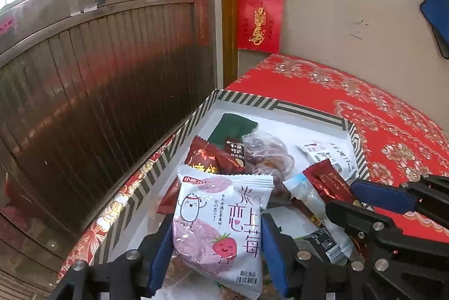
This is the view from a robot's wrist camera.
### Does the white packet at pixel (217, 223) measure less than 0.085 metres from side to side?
Yes

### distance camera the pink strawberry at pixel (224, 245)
0.097 metres

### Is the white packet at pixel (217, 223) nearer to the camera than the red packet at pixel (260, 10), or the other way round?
The white packet

